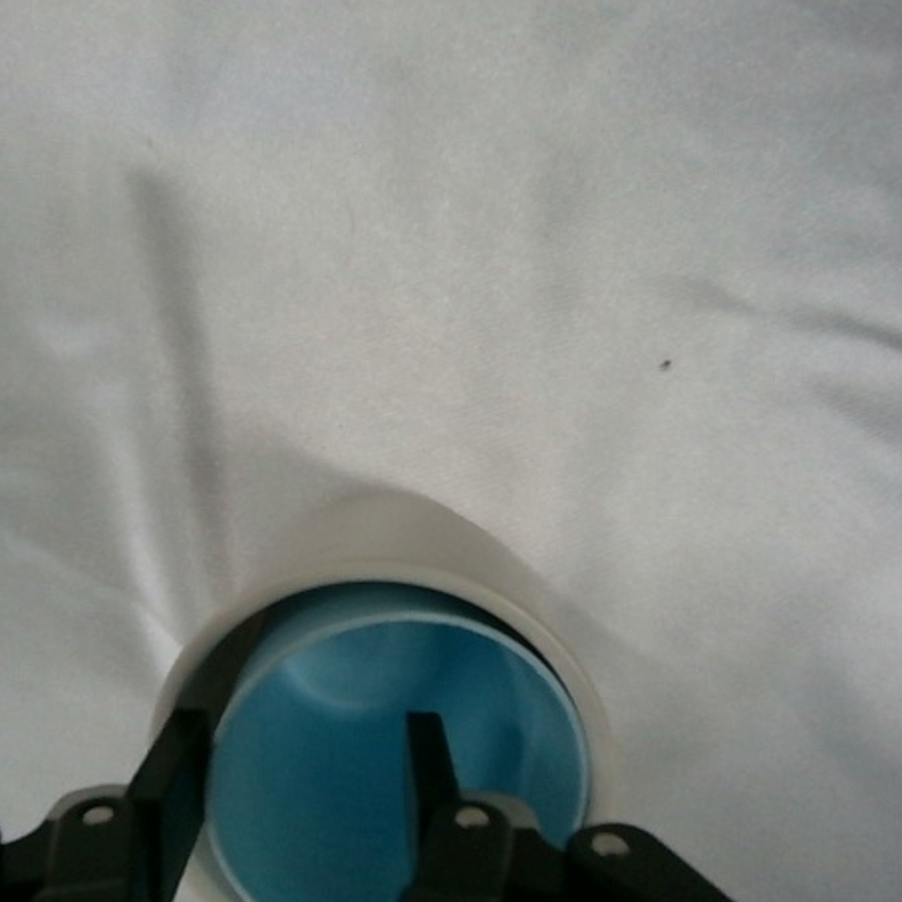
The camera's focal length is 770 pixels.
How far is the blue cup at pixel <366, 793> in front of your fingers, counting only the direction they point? About 3.2 cm
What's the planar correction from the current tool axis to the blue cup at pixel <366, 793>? 1.4 cm right, 2.0 cm down
